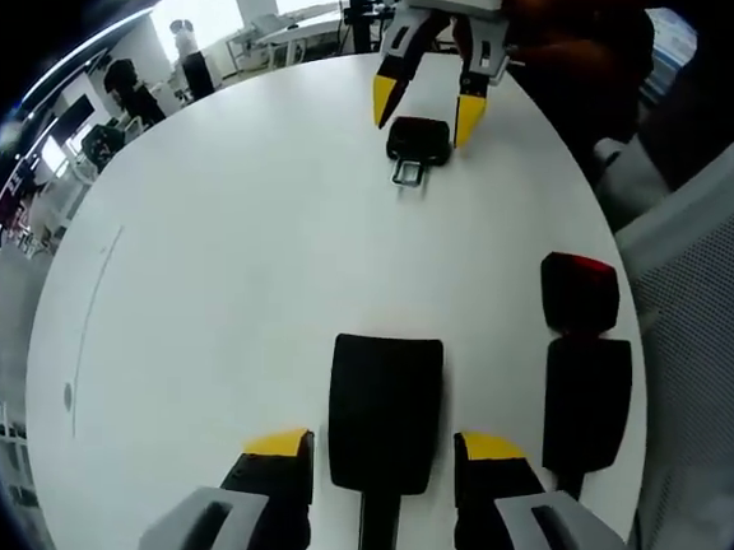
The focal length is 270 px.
Prompt: i need the depth for the spot at (x=423, y=276)
Options: 16.7cm | 7.8cm | 3.6cm
Response: 16.7cm

Prompt: distance from the spot at (x=215, y=425) to the spot at (x=312, y=97)?
Options: 20.5cm | 72.0cm | 38.4cm
Response: 38.4cm

Prompt: Could you estimate how far the spot at (x=319, y=455) is from the camera?
Options: 47.5cm | 92.6cm | 12.5cm | 24.4cm
Response: 12.5cm

